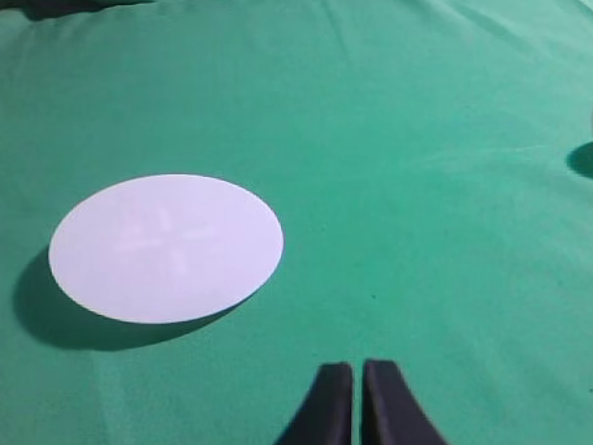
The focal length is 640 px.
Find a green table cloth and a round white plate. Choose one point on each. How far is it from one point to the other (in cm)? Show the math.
Green table cloth: at (563, 306), depth ≈ 28.7 cm
Round white plate: at (159, 250), depth ≈ 32.1 cm
Difference across the image ≈ 19.3 cm
Depth difference = 32.1 − 28.7 = 3.4 cm
Straight-line distance = √(difference across the image² + depth difference²) = √(19.3² + 3.4²) = 19.6 cm
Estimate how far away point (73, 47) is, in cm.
51.9
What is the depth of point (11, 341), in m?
0.281
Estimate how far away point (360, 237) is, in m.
0.330
